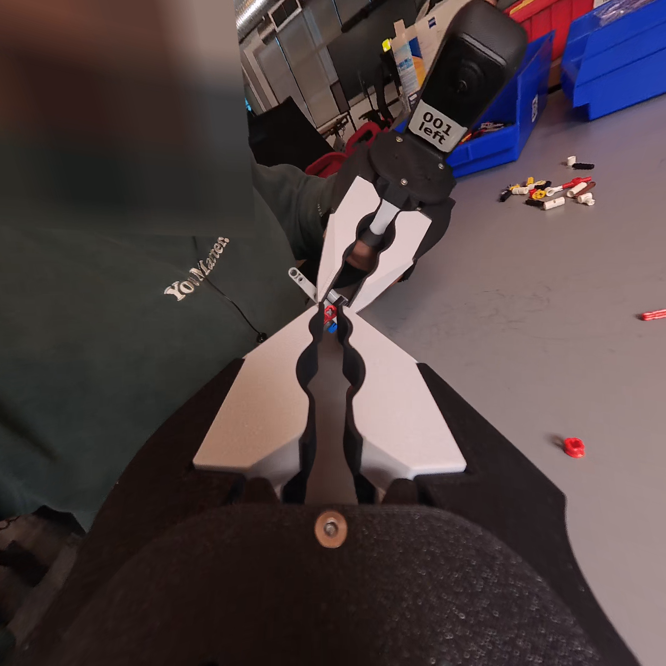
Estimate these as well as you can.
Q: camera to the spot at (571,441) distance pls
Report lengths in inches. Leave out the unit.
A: 5.6
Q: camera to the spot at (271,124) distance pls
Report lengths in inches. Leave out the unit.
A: 45.0
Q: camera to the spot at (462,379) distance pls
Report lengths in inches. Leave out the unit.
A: 8.0
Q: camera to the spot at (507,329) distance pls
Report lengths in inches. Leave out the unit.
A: 8.5
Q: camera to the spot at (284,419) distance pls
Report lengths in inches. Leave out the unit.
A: 2.9
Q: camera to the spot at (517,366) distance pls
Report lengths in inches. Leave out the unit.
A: 7.5
